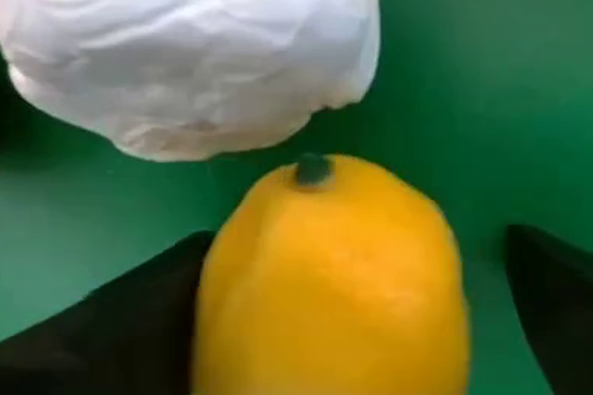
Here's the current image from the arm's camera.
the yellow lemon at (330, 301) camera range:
6.8 cm.
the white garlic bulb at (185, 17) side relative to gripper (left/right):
Left.
